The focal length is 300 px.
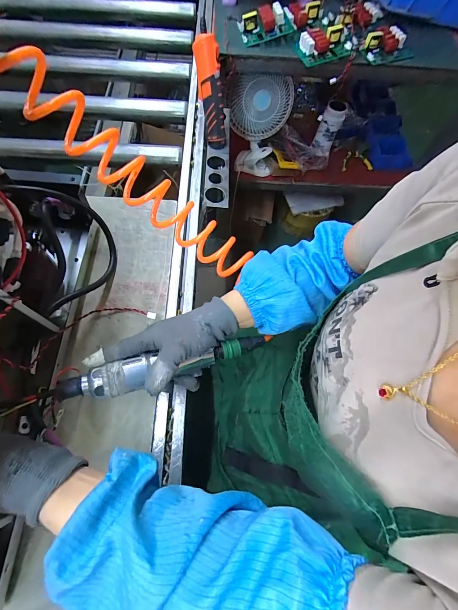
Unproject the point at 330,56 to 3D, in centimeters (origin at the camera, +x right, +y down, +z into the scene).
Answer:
(23.4, -58.4, 66.3)

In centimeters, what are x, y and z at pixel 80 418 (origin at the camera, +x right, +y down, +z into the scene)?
(-20.4, 15.1, 40.0)

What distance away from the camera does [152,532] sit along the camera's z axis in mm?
238

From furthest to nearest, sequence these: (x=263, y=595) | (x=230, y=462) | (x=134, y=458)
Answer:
(x=230, y=462), (x=134, y=458), (x=263, y=595)

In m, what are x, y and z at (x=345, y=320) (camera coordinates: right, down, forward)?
(0.101, 0.012, 0.270)

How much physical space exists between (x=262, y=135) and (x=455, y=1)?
53.3 centimetres

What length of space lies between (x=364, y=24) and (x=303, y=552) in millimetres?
1040

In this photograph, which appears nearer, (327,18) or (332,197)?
(327,18)

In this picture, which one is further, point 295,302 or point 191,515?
point 295,302

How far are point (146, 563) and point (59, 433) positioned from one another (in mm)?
238

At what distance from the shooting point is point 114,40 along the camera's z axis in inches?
28.05

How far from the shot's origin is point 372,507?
21.7cm

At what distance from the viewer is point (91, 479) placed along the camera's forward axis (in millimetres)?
270

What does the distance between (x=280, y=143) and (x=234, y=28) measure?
41.8 centimetres

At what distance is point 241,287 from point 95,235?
0.912 feet

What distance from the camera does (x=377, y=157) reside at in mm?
1097

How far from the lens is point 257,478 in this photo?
473 mm

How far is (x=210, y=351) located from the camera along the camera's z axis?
36.1 centimetres

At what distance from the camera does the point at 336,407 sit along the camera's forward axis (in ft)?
0.862

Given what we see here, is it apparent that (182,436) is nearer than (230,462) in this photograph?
Yes

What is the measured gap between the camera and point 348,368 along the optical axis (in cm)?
25.9

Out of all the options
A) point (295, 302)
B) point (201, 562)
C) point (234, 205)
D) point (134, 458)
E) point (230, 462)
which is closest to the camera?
point (201, 562)

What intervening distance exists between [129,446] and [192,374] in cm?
13.0
